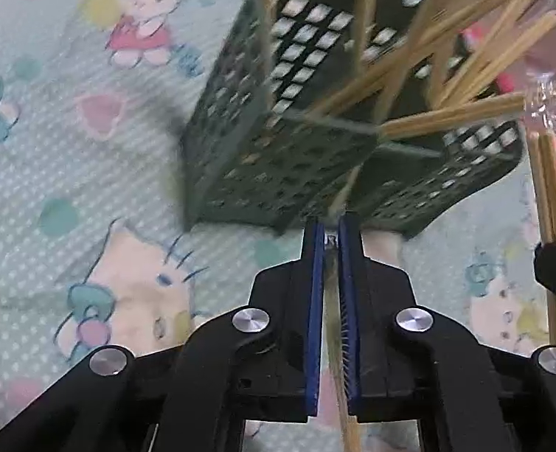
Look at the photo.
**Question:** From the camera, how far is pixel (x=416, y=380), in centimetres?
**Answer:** 7.5 cm

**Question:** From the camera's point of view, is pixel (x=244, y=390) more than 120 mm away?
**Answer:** no

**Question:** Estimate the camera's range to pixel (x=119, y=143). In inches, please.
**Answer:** 10.0 in

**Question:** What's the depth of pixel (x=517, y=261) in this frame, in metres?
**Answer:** 0.382 m

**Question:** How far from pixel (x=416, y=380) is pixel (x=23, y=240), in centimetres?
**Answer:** 19.9 cm

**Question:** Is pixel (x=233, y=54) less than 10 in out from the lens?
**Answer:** yes

